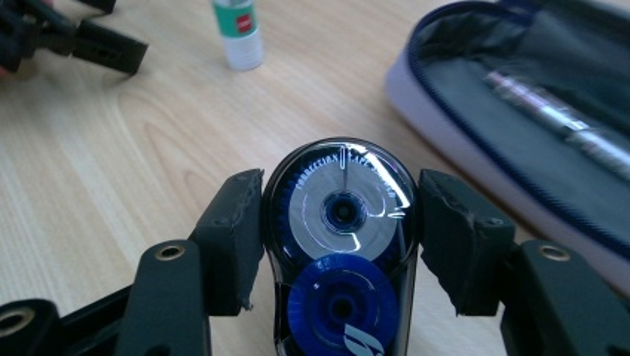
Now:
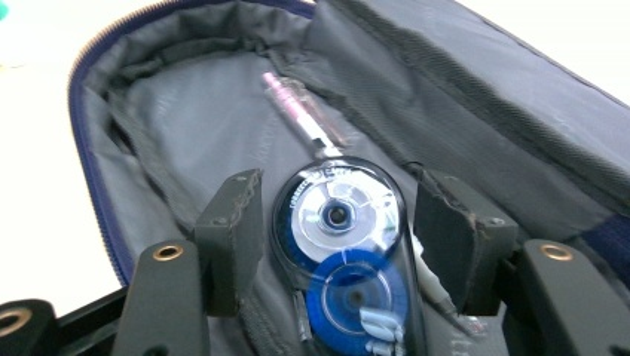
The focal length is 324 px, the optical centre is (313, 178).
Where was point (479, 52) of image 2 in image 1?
out of view
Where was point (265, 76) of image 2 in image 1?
[491, 76]
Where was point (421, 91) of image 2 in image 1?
out of view
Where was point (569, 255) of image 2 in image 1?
on the gripper
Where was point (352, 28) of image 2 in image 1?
[586, 31]
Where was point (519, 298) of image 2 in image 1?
on the gripper
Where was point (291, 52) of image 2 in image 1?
[500, 56]
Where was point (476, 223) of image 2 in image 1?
on the gripper
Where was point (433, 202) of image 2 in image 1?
on the gripper
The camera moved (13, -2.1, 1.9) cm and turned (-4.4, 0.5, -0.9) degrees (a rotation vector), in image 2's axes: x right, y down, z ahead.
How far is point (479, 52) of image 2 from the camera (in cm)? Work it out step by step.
Same point in image 1: out of view, so can't triangulate
Depth by eye ~ 13.8 cm
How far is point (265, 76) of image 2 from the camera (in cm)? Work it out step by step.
Same point in image 1: (491, 76)
Lens distortion: small
Without the rotation = (491, 76) rotated by (4.4, -0.5, 0.9) degrees = (494, 51)
Parallax in x = 494 - 265 = 229 px
Pixels from centre = 494 - 313 = 181 px
Depth = (focal length * move right - pixels from centre * move ahead) / parallax = (324 * 13 - 181 * 1.9) / 229 = (4212 - 343.9) / 229 = 3868.1 / 229 = 16.9 cm
